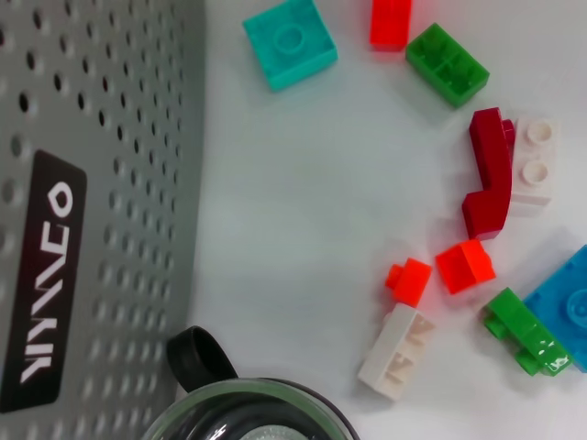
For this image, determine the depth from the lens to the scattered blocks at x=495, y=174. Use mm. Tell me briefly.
It's roughly 206 mm from the lens.

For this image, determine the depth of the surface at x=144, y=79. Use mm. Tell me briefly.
It's roughly 179 mm from the lens.

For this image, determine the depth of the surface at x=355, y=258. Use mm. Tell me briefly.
It's roughly 221 mm from the lens.

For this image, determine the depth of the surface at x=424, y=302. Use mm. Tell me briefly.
It's roughly 213 mm from the lens.

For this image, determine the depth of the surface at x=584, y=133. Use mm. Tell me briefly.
It's roughly 216 mm from the lens.

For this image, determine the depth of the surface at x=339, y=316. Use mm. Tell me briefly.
It's roughly 217 mm from the lens.

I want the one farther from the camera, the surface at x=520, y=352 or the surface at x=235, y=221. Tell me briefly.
The farther one is the surface at x=235, y=221.

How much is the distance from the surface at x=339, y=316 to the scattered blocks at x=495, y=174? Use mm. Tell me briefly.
Roughly 79 mm.

